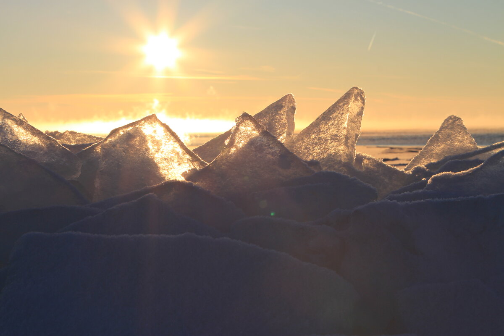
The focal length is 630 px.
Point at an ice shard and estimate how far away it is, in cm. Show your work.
Position in the image: (135, 158)
Endpoints: (80, 176), (185, 146)
Span in pixels = √((185 - 80)² + (176 - 146)²) = 109 px
Physical span ≈ 40.0 cm
Depth = focal length × physical span / span in pixels = 630 × 40.0 / 109 = 231.2 cm
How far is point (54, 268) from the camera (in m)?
1.60
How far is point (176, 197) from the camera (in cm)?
194.8
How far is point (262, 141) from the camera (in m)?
2.17
